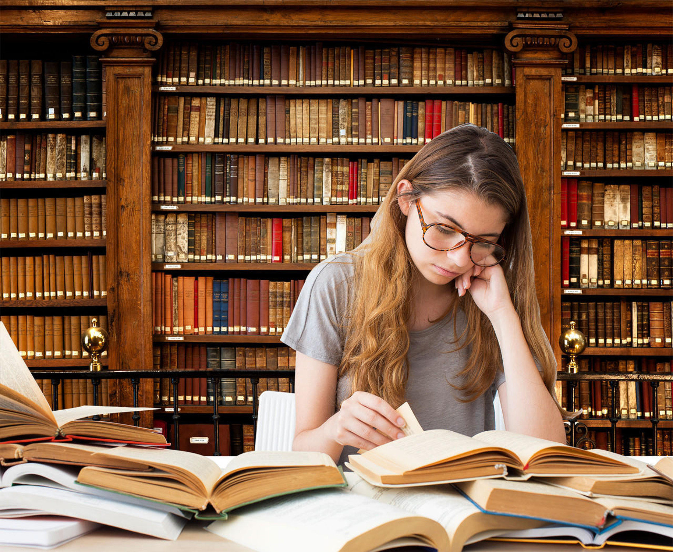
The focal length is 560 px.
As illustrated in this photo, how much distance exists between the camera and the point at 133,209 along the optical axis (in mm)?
2842

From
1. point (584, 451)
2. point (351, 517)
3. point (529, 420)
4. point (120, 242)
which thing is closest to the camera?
point (351, 517)

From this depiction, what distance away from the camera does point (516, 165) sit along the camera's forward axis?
3.87ft

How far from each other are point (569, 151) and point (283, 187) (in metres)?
1.53

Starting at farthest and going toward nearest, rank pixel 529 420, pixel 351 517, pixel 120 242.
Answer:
pixel 120 242, pixel 529 420, pixel 351 517

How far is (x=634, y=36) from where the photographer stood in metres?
2.90

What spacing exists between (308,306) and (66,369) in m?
2.30

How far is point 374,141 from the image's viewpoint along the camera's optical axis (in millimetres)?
2963

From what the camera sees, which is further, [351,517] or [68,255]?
[68,255]

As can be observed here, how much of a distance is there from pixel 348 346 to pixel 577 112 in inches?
94.9

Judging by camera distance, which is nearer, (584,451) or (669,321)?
(584,451)

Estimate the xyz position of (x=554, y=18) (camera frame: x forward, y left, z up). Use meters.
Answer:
(2.78, -1.09, 1.28)

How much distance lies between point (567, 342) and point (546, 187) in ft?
2.66

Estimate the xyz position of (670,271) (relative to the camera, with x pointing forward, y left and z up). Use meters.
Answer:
(2.97, -1.78, 0.02)

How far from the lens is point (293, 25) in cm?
283

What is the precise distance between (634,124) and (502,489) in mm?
2941

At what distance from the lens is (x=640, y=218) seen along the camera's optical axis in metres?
2.98

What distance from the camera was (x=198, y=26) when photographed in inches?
112

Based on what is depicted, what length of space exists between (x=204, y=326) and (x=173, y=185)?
770 millimetres

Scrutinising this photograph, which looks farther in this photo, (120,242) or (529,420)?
(120,242)

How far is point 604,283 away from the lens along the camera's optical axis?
117 inches

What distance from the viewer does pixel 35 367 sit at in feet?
9.66

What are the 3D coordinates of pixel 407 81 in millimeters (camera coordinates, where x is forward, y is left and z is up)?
(2945, -373, 1029)
